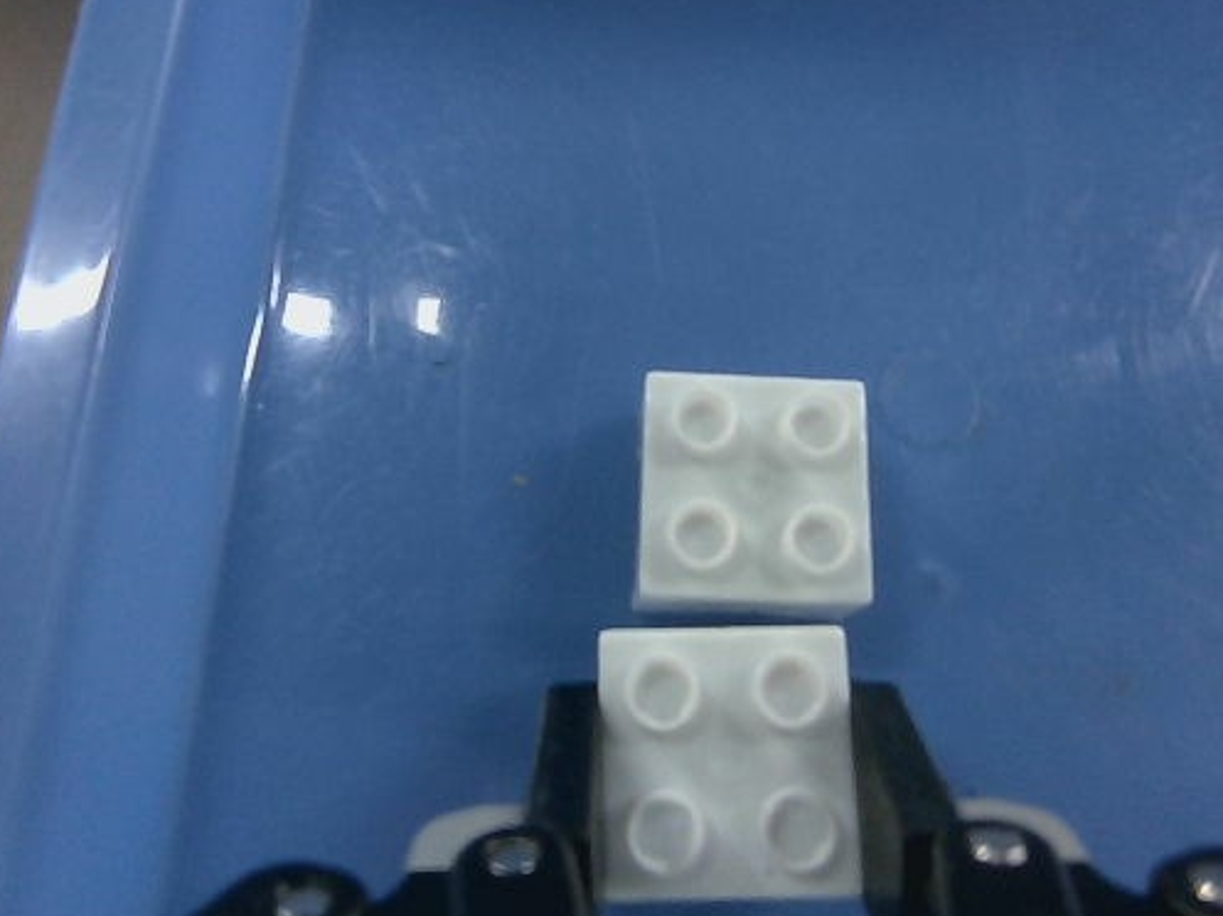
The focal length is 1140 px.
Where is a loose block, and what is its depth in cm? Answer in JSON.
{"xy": [754, 493], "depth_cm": 15.6}
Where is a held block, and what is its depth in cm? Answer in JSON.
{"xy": [722, 762], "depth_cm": 13.8}
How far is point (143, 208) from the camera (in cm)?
16.1
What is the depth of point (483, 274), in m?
0.19
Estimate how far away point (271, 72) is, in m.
0.19
